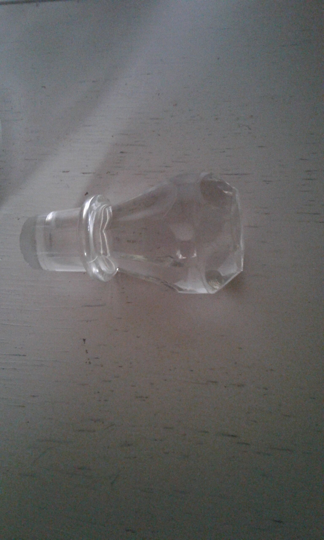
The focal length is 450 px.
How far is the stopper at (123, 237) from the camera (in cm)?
16.9
